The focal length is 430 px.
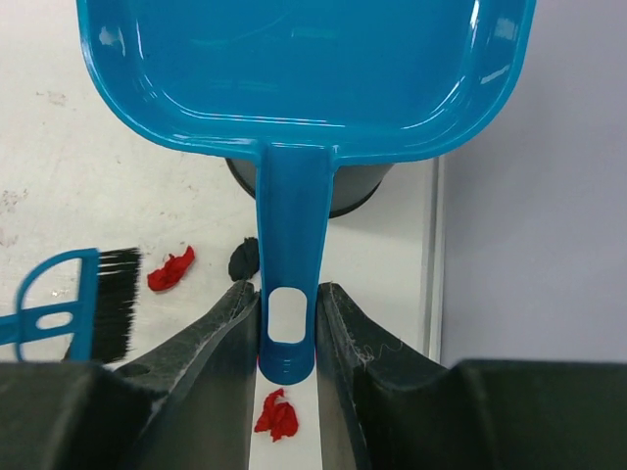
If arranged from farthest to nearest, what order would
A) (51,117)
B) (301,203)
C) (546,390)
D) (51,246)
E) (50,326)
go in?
(51,117) > (51,246) > (50,326) > (301,203) > (546,390)

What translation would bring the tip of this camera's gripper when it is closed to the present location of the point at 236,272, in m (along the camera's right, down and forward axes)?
(-0.083, 0.027, 0.359)

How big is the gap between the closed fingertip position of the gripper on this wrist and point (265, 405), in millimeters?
368

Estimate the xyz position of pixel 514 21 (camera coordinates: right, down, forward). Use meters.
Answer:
(0.052, -0.056, 0.112)

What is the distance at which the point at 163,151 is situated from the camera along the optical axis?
1.770 feet

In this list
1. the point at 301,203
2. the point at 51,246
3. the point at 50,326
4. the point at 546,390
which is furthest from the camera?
the point at 51,246

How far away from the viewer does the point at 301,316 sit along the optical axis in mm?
129

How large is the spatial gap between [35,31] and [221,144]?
0.606m

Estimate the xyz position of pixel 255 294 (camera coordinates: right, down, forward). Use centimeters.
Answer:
(-1.7, 1.7, 12.5)

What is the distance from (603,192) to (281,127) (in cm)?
37.2

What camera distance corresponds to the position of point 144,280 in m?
0.486

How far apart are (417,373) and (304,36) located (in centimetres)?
11.0

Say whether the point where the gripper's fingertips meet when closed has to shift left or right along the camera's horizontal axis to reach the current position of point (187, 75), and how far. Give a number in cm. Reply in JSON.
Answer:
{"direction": "left", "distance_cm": 2.7}

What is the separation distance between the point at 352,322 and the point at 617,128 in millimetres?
399

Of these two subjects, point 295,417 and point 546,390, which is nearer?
point 546,390

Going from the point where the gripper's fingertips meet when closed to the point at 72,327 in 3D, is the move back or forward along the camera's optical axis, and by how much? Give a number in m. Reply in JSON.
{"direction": "forward", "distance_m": 0.143}

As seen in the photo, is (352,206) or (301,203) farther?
(352,206)

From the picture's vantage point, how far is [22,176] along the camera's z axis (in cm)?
48.6

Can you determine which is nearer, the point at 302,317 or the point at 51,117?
the point at 302,317

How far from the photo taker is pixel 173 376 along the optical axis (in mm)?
66

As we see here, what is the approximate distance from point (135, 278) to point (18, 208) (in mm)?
274

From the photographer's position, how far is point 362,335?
9.2 centimetres

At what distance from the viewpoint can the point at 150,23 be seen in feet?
0.387

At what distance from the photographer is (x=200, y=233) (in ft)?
1.702

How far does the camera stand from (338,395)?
0.283ft

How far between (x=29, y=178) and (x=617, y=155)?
612 millimetres

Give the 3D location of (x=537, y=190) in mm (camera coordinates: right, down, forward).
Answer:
(243, -48, 470)
